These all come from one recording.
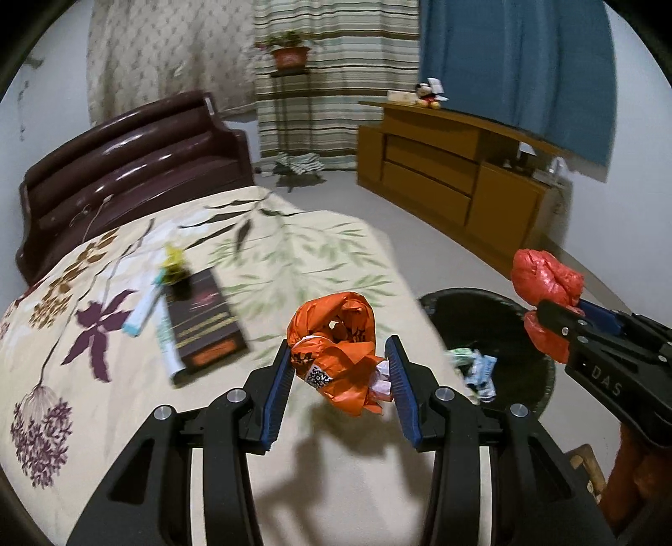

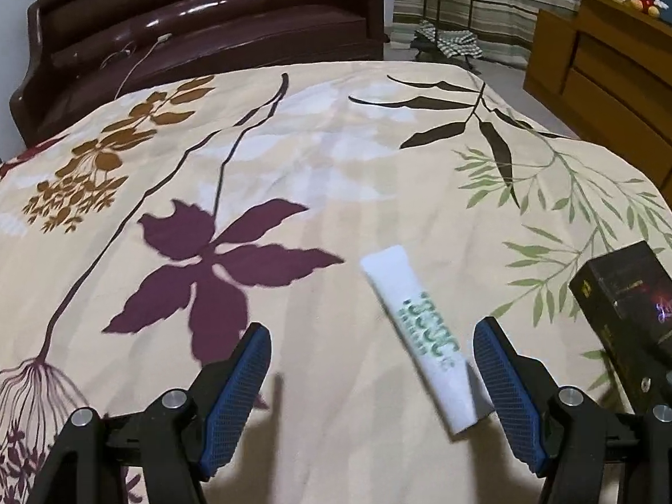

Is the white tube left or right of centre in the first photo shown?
left
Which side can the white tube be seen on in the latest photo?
right
